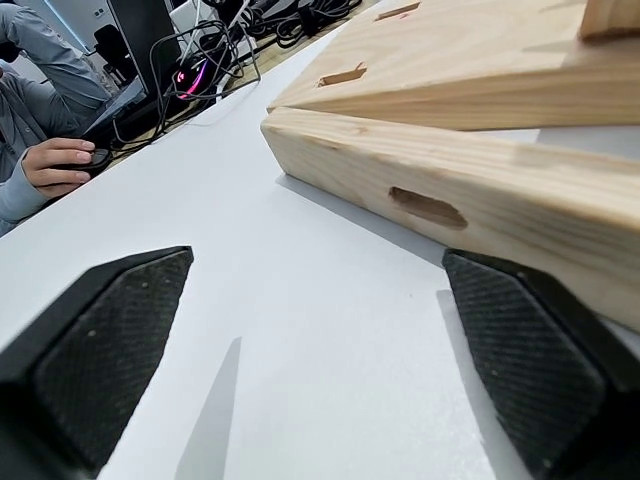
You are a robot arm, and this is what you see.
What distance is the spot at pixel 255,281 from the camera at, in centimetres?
15.1 cm, roughly.

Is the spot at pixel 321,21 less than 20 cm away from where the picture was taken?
no

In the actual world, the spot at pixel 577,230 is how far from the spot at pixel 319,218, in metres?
It's about 0.111 m.

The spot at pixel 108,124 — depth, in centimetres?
Roughly 50.0 cm.

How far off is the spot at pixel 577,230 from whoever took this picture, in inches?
Roughly 2.7 in.

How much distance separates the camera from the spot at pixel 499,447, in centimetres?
Somewhere near 7.5 cm.

